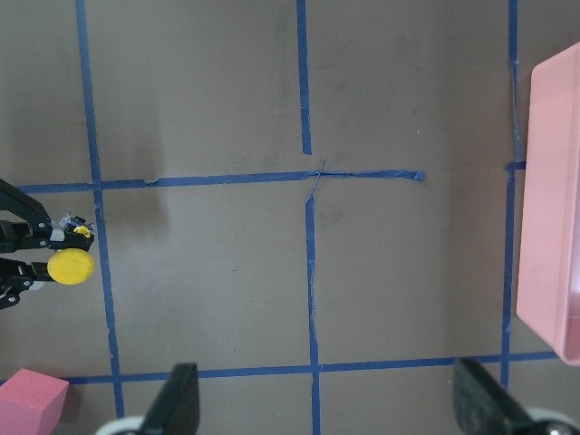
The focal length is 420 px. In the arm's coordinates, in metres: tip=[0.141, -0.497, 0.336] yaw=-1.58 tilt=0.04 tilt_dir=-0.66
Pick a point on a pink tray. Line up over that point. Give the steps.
Pink tray: pixel (548, 289)
Where the gripper would land: (297, 247)
Offset right in the image ≈ 0.259 m
Offset up in the image ≈ -0.042 m
Image right, in the arm's axes = (cos(yaw), sin(yaw)) = (cos(-1.58), sin(-1.58)) = (-0.009, -1.000)
Image up, in the arm's axes = (-sin(yaw), cos(yaw)) = (1.000, -0.009)
Move = offset right × image right + offset up × image up = 0.259 × (-0.009, -1.000) + (-0.042) × (1.000, -0.009) = (-0.044, -0.259) m
New position = tip + move = (0.141, -0.497) + (-0.044, -0.259) = (0.097, -0.756) m
Length of the move = √((-0.044)² + (-0.259)²) = 0.263 m
Lined up to begin with (within 0.02 m)? 0.263 ≥ 0.02, so no
